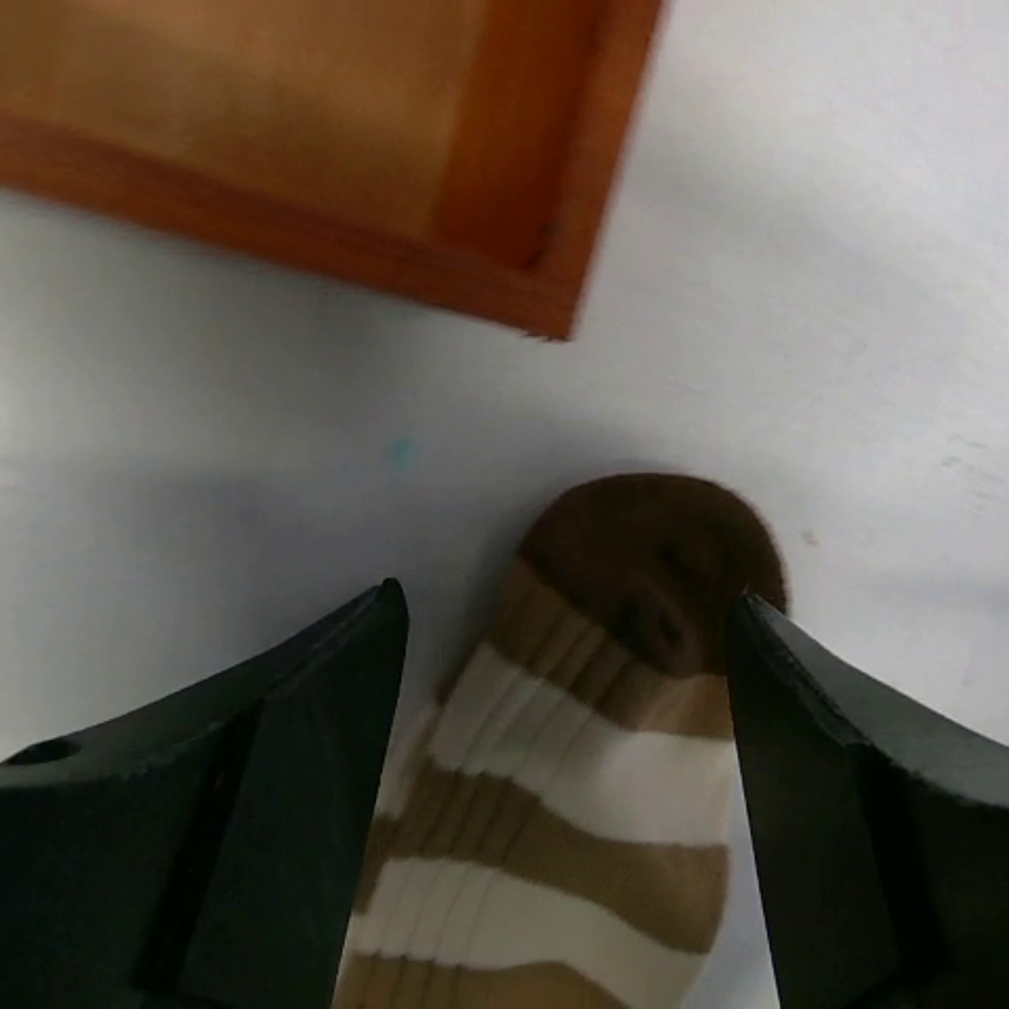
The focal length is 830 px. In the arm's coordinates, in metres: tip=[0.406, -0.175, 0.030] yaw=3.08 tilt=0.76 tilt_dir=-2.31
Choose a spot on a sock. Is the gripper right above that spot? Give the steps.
Sock: pixel (549, 862)
Where the gripper would land: (548, 596)
Offset right in the image ≈ -0.001 m
Offset up in the image ≈ -0.059 m
Image right, in the arm's axes = (cos(yaw), sin(yaw)) = (cos(3.08), sin(3.08)) = (-0.998, 0.062)
Image up, in the arm's axes = (-sin(yaw), cos(yaw)) = (-0.062, -0.998)
Move = offset right · image right + offset up · image up = -0.001 · (-0.998, 0.062) + (-0.059) · (-0.062, -0.998) = (0.005, 0.059) m
Target = tip + move = (0.406, -0.175) + (0.005, 0.059) = (0.411, -0.116) m
Length of the move = √(0.005² + 0.059²) = 0.059 m
Lined up (within 0.02 m)? 0.059 ≥ 0.02, so no
